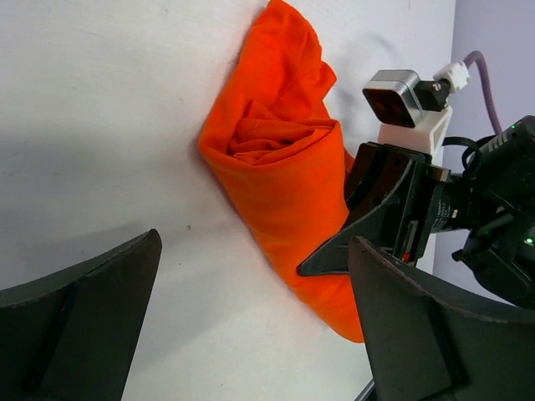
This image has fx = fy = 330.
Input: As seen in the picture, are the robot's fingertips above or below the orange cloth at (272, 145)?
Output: Below
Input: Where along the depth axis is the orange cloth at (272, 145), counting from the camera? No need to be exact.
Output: About 20 centimeters
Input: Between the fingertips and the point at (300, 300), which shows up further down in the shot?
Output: The point at (300, 300)
